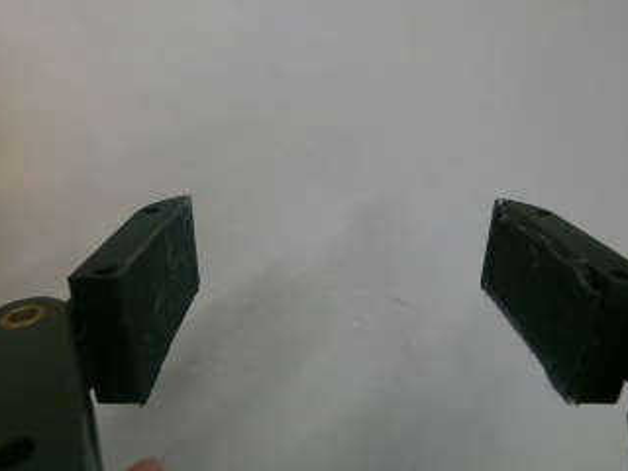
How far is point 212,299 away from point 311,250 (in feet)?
0.119

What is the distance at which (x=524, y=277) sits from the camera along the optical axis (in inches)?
3.62

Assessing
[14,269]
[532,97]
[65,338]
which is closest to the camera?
[65,338]

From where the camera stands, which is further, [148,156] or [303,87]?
[303,87]

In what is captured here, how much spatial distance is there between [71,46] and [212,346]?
13.4cm

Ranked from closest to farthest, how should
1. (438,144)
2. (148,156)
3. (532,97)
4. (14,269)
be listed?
(14,269), (148,156), (438,144), (532,97)

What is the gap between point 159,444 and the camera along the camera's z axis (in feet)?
0.362

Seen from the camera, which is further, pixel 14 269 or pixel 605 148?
pixel 605 148

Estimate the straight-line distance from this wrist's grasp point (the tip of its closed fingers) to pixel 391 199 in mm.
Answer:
59

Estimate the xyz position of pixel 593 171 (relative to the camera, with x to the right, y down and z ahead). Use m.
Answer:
(0.125, -0.028, 0.188)

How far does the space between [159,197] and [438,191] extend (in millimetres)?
103

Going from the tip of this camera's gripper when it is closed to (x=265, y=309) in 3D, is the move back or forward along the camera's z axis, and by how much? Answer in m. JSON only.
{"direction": "forward", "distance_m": 0.025}

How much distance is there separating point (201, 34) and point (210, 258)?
0.350 ft

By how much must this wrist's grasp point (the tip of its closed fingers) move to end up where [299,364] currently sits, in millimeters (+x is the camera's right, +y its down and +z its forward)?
(-9, 43, 19)

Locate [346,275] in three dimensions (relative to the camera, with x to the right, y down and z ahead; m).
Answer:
(0.011, 0.013, 0.143)

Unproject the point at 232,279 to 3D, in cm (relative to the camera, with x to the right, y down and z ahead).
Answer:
(-2.6, 1.4, 13.5)

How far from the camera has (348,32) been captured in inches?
7.97

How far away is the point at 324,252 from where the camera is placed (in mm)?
145

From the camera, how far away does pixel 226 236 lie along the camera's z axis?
0.464 ft

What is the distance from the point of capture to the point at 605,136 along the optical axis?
0.201 metres

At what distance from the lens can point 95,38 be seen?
172mm

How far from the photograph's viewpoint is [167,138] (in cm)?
15.5

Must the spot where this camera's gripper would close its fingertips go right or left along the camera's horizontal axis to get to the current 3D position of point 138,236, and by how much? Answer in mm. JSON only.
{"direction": "left", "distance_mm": 40}

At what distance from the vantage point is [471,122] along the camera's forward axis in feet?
0.620

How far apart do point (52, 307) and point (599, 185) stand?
207 mm

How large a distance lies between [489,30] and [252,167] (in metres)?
0.158
